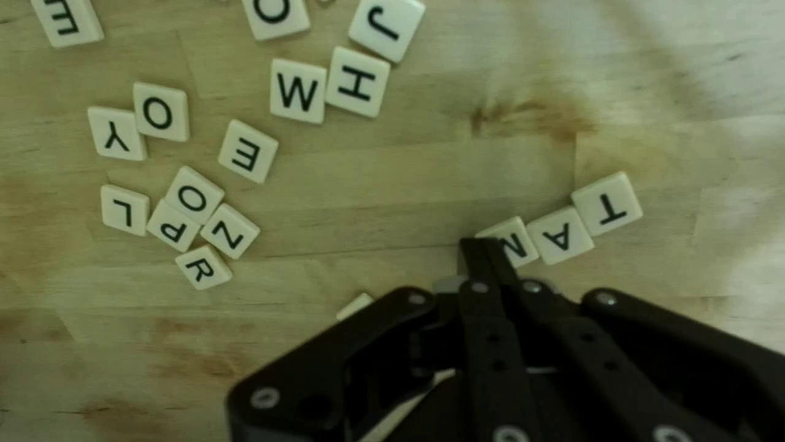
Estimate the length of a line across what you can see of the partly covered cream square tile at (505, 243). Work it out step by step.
Actual size ≈ 1.9 cm
Edge pixels: (496, 224), (517, 267)
Size in the image = √((517 − 496)² + (267 − 224)²) = 48 px
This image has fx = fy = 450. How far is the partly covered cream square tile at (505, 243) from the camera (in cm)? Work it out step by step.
Distance = focal length × actual size / size in the image = 450 × 1.9 / 48 = 17.8 cm
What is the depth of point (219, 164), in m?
0.175
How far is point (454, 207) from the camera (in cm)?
17.0
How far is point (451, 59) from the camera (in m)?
0.144
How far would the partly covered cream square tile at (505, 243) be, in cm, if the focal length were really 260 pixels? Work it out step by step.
Distance = focal length × actual size / size in the image = 260 × 1.9 / 48 = 10.3 cm
